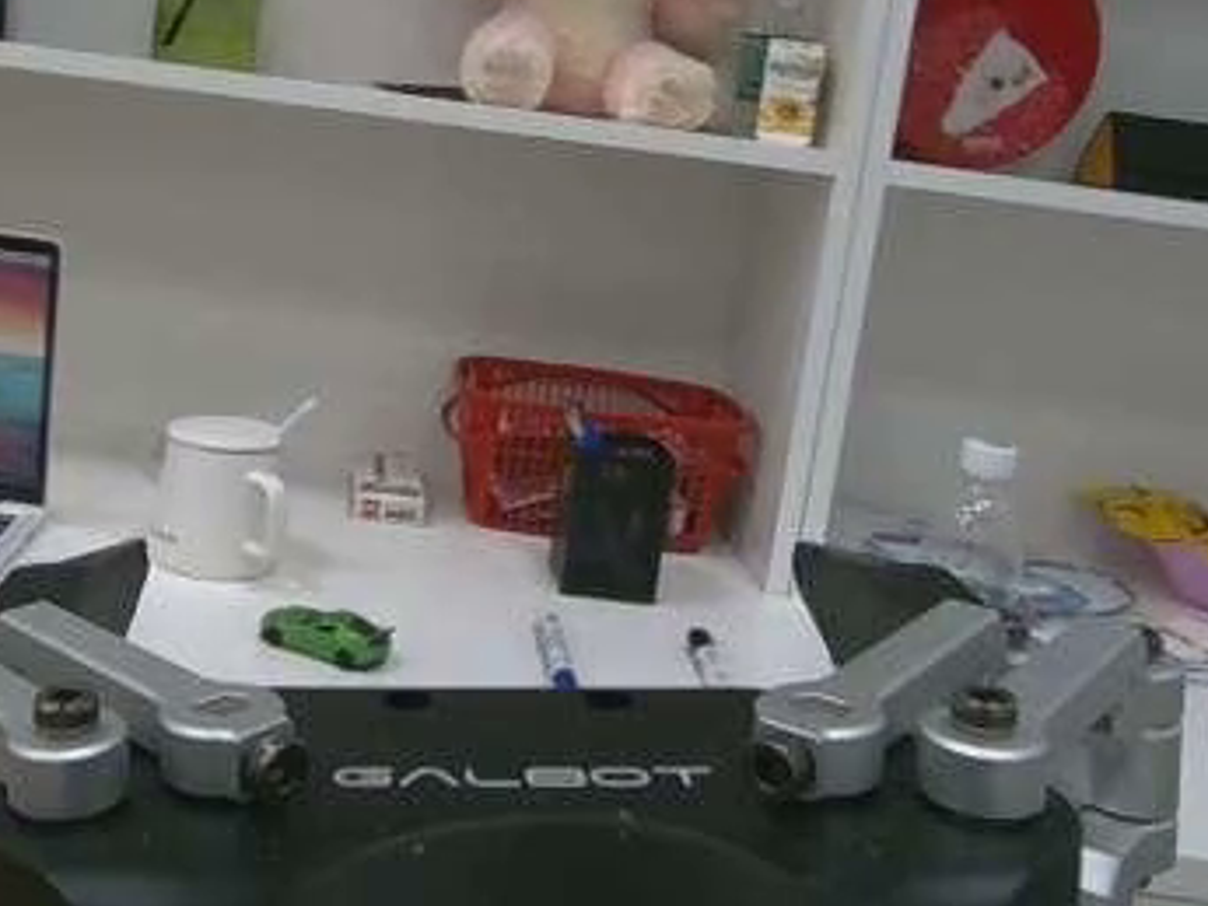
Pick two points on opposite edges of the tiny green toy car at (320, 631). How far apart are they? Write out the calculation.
Actual size ≈ 7.7 cm
Opposite edges: (267, 614), (387, 654)
Size in pixels = √((387 − 267)² + (654 − 614)²) = 126 px
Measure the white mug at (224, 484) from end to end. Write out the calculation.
Actual size ≈ 10.9 cm
Opposite edges: (209, 579), (236, 417)
Size in pixels = √((236 − 209)² + (579 − 417)²) = 164 px
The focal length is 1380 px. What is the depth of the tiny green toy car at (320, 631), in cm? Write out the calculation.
Distance = focal length × actual size / size in pixels = 1380 × 7.7 / 126 = 84.3 cm
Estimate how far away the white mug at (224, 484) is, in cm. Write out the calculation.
Distance = focal length × actual size / size in pixels = 1380 × 10.9 / 164 = 91.7 cm
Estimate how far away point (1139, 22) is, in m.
1.198
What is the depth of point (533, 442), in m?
1.080
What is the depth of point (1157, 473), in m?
1.250
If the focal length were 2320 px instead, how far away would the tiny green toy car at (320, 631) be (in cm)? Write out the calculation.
Distance = focal length × actual size / size in pixels = 2320 × 7.7 / 126 = 141.8 cm
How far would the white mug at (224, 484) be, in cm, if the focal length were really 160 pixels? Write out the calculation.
Distance = focal length × actual size / size in pixels = 160 × 10.9 / 164 = 10.6 cm
